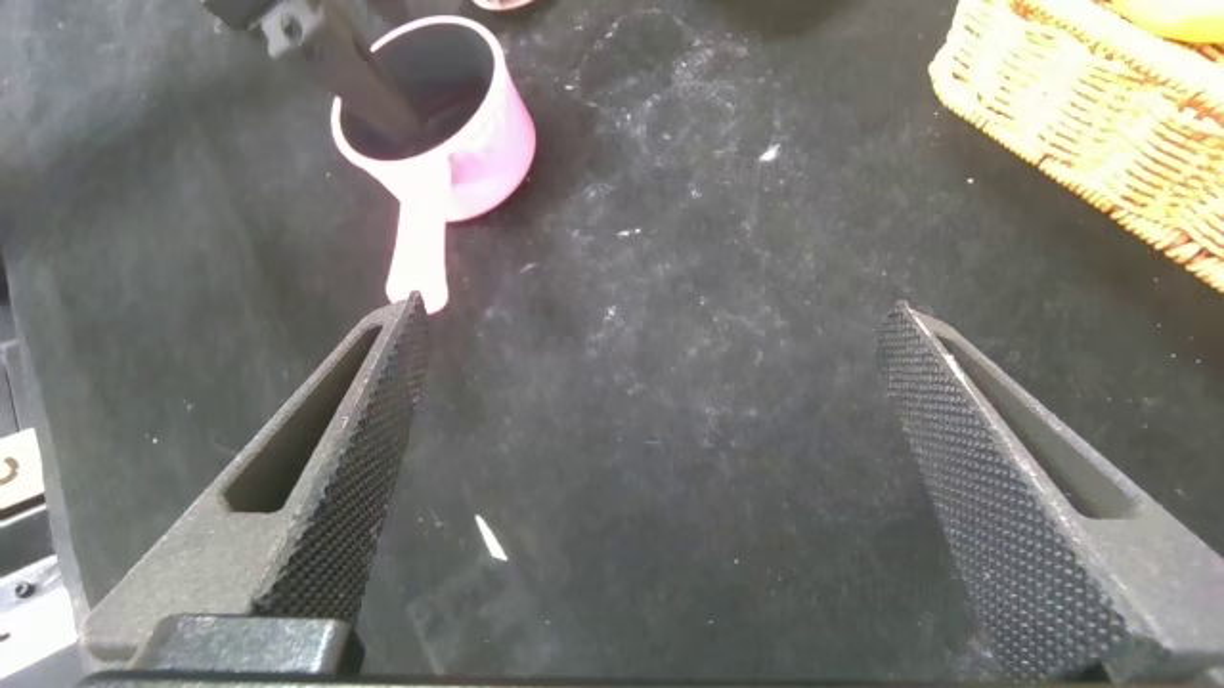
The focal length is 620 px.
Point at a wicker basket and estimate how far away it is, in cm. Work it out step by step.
Pixel: (1085, 92)
Edges: (1065, 185), (1162, 40)
Size in the image = sqrt((1162 - 1065)^2 + (185 - 40)^2) = 174 px
True size ≈ 6.4 cm
Distance from the camera = focal length * true size / size in the image = 620 * 6.4 / 174 = 22.8 cm
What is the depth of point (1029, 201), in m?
0.247
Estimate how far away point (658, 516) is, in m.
0.242
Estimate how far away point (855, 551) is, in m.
0.219
